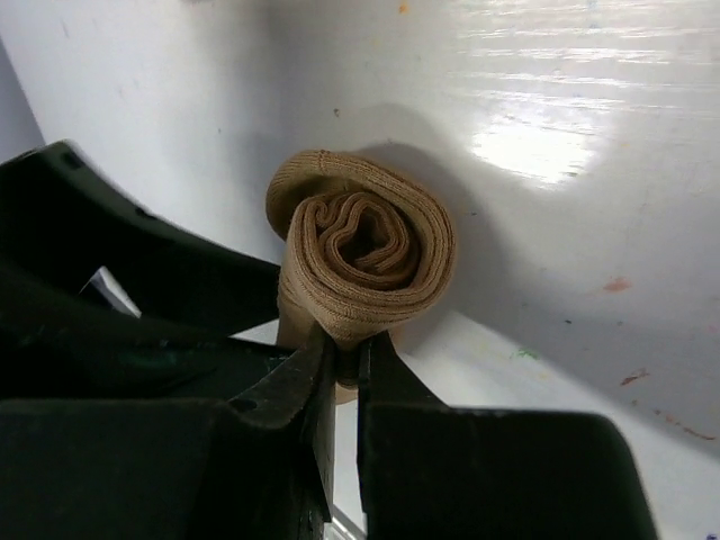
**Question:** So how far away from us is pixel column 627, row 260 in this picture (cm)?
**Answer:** 10.6 cm

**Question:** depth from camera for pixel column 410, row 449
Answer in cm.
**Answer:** 3.1 cm

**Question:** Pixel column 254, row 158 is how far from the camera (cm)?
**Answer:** 20.4 cm

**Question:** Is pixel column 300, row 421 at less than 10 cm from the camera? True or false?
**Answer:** true

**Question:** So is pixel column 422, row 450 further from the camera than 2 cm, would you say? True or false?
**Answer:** true

